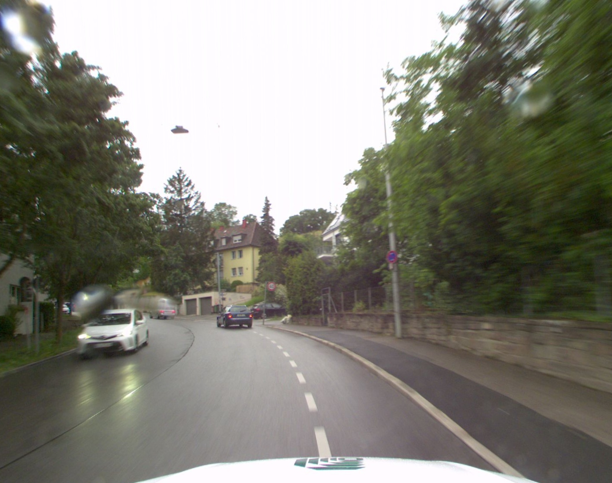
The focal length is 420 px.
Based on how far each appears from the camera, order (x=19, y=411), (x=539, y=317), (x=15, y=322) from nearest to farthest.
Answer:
(x=19, y=411)
(x=539, y=317)
(x=15, y=322)

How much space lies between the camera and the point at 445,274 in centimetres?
1010

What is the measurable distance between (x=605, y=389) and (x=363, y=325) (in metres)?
12.6

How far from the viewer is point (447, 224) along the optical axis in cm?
931

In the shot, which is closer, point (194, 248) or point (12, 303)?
point (12, 303)

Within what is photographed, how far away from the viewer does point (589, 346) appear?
18.8ft

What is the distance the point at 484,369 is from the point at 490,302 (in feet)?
5.58

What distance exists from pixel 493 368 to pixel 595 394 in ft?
7.11

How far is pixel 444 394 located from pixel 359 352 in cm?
484

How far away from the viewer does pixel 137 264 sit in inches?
1118

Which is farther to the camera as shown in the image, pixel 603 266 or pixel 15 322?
pixel 15 322

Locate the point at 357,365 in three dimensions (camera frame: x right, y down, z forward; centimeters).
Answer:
(119, 278, 920)

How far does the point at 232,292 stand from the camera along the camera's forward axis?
184 feet

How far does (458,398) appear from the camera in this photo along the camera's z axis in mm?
5595

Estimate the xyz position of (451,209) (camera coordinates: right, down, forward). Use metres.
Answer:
(2.91, -0.60, 8.41)

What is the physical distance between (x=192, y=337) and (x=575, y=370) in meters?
16.7

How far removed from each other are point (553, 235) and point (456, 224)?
3139 millimetres

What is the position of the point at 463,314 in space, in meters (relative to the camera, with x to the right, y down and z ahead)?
(3.80, 1.76, 9.83)

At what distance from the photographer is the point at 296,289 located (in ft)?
91.0

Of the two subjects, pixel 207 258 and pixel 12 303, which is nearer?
pixel 12 303

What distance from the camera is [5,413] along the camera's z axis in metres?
6.67

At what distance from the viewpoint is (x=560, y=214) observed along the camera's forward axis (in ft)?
22.2

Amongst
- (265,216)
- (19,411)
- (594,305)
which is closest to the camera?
(594,305)
